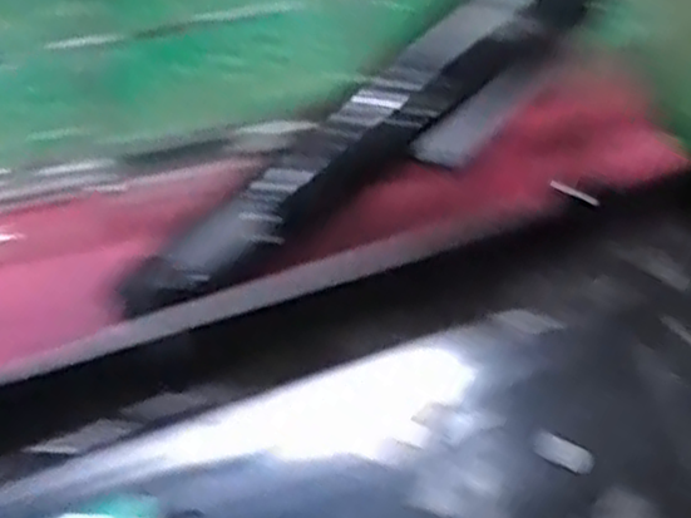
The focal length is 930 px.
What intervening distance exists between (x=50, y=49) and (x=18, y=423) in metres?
0.19

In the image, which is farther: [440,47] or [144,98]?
[144,98]

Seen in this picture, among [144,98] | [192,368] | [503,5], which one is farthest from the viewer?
[144,98]

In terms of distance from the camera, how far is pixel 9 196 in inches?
14.64

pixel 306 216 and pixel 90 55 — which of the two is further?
pixel 90 55

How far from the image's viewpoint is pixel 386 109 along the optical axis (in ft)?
1.01

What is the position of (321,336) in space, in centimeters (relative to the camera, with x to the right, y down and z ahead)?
(-0.7, 2.4, 28.3)

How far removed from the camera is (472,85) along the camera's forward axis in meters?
0.31

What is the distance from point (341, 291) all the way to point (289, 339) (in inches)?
0.84

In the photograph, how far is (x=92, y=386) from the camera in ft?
0.88

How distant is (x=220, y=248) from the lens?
321 millimetres

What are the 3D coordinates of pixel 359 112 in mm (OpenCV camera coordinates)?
(5, -48, 310)

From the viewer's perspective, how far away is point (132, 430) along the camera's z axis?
283 millimetres

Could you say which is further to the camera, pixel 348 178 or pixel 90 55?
pixel 90 55

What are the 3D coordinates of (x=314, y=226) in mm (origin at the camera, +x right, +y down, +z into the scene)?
(-10, -11, 320)

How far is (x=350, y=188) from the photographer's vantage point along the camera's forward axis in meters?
0.32

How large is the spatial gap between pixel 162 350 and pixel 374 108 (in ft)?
0.35

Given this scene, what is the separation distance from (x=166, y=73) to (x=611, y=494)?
0.809ft

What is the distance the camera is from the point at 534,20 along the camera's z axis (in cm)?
30.0

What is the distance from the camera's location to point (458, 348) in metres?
0.28

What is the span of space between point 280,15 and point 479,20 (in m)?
0.13

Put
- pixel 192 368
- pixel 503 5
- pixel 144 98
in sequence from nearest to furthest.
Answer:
pixel 192 368 < pixel 503 5 < pixel 144 98
